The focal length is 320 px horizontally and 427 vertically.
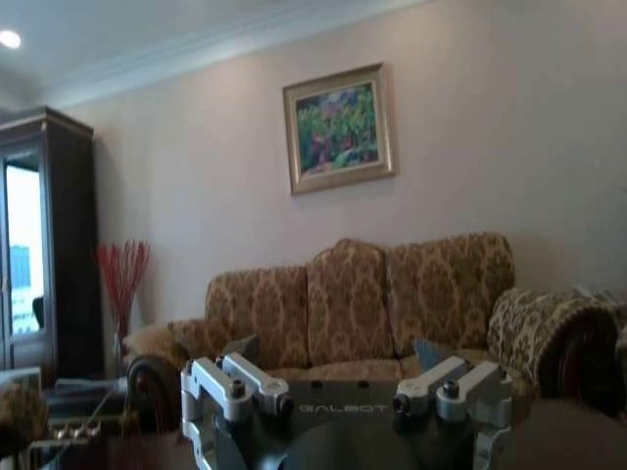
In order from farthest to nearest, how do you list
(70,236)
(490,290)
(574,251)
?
(70,236)
(574,251)
(490,290)

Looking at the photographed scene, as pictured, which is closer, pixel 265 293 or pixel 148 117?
pixel 265 293

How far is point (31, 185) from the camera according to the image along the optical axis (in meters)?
2.497

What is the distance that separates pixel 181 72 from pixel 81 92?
1043 millimetres

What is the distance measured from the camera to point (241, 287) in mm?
2198

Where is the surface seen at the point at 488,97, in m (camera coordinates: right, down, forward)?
(1.216, -0.752, 2.231)

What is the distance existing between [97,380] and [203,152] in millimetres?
1518

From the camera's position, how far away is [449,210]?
7.372 feet

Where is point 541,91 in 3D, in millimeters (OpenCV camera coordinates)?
(1547, -762, 2166)

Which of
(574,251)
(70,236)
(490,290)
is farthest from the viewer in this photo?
(70,236)

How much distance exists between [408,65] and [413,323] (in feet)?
4.677

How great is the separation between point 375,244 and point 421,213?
0.364 m

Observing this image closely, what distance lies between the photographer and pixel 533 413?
882 mm

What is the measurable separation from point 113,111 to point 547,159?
11.488 ft

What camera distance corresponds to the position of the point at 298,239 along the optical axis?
2441 millimetres

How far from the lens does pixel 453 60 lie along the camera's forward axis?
2292 millimetres

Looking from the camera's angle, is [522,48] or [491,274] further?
[522,48]

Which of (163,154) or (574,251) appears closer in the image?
(574,251)

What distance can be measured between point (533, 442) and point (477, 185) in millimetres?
1715

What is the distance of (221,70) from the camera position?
2651 millimetres

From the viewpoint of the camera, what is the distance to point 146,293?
8.727 ft

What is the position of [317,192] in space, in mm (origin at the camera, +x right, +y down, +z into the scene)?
(16, -272, 2442)

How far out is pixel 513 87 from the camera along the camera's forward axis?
2.201 metres
